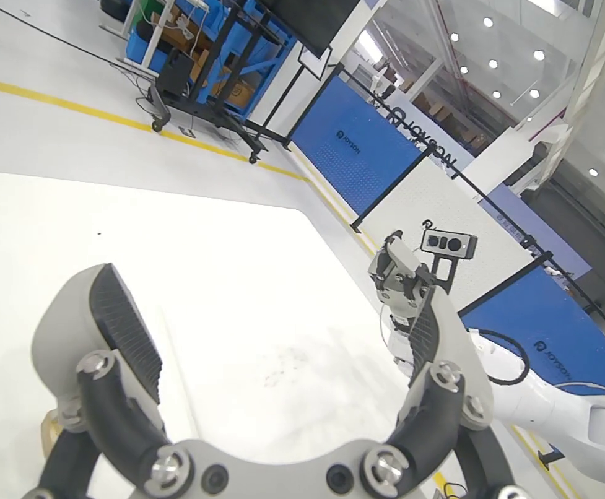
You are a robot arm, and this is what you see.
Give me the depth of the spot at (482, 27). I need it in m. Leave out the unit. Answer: 4.70
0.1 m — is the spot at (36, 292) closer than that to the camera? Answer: No
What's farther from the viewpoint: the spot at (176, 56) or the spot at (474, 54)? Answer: spot at (474, 54)
